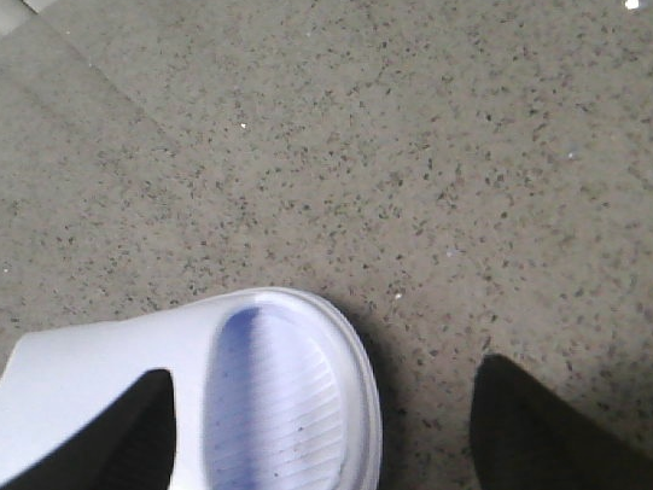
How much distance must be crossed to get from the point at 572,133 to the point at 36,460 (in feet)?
0.68

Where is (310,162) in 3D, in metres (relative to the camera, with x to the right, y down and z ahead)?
(-0.007, -0.038, 0.271)

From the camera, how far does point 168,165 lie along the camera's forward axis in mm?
325

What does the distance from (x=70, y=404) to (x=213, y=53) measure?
23.8cm

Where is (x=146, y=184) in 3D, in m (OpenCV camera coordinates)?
(-0.099, -0.034, 0.327)

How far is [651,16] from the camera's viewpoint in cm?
22.0

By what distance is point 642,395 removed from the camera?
16.2 cm

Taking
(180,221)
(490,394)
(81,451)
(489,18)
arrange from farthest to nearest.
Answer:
(180,221), (489,18), (490,394), (81,451)

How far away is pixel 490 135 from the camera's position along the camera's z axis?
0.23 meters

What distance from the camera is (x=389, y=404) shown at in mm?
196

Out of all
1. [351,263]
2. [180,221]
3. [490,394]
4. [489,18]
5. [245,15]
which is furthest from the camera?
[245,15]

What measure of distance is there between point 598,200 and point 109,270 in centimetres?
23.1

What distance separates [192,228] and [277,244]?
5.6 cm

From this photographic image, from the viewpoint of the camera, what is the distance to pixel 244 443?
19.1 centimetres

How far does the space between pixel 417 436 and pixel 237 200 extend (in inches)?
5.72

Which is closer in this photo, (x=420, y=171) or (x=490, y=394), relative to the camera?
(x=490, y=394)

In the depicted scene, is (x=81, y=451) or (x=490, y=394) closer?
(x=81, y=451)

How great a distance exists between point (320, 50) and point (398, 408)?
0.640 ft

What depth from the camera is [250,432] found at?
19.4cm

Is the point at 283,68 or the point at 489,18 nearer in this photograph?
the point at 489,18

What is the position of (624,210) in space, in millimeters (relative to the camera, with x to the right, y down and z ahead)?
(95, -11, 190)

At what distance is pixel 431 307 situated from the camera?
0.20m

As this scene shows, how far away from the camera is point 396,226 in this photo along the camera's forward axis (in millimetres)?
230
